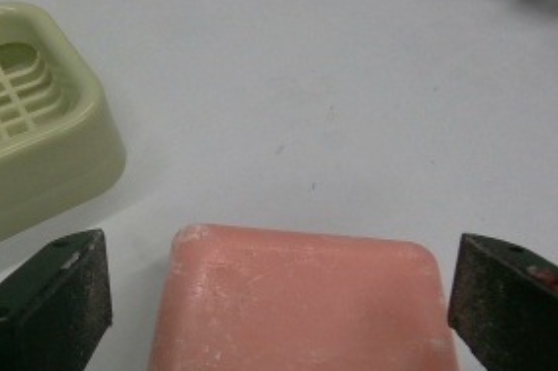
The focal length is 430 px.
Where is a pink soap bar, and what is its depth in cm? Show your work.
Pixel: (303, 348)
Endpoints: (159, 320), (452, 347)
Size in the image = sqrt((452 - 159)^2 + (347 - 320)^2) = 294 px
Real size ≈ 7.3 cm
Depth = focal length * real size / size in the image = 430 * 7.3 / 294 = 10.7 cm
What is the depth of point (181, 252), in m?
0.116
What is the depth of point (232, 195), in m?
0.162
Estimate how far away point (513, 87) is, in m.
0.205
